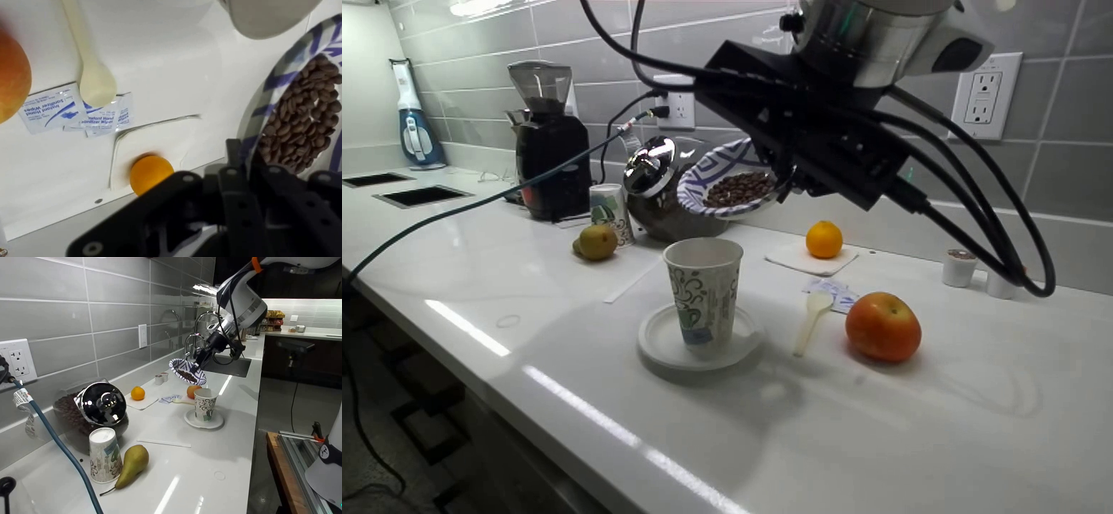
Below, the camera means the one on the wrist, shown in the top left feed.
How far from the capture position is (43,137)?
31.9 cm

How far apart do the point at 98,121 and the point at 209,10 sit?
165mm

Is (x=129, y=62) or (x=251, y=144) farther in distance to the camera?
(x=129, y=62)

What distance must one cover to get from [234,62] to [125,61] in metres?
0.15

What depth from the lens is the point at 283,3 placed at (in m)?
0.20

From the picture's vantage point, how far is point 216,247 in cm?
8.8

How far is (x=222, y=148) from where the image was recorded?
0.54 meters

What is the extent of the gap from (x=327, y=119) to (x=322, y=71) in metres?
0.04

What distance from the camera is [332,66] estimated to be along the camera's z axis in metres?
0.17

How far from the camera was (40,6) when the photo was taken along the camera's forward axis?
0.22m

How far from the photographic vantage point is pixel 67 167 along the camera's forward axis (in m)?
0.37

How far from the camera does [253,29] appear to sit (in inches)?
7.47

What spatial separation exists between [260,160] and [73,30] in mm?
185

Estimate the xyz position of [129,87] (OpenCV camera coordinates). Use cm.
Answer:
(-4.5, -4.4, 32.5)

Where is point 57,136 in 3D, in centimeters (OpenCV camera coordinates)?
(-12.0, 0.8, 32.7)

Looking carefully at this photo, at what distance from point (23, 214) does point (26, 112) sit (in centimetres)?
17.5

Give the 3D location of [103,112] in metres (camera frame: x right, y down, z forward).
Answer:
(-0.072, -0.017, 0.329)

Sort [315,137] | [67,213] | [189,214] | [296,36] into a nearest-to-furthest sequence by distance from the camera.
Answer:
1. [189,214]
2. [315,137]
3. [296,36]
4. [67,213]

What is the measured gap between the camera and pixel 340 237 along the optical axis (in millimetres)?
79

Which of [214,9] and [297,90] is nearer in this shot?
[297,90]

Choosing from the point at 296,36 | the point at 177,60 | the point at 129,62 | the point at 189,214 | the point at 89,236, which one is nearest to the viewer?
the point at 89,236

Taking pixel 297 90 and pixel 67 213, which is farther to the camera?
pixel 67 213

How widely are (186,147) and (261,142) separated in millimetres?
295
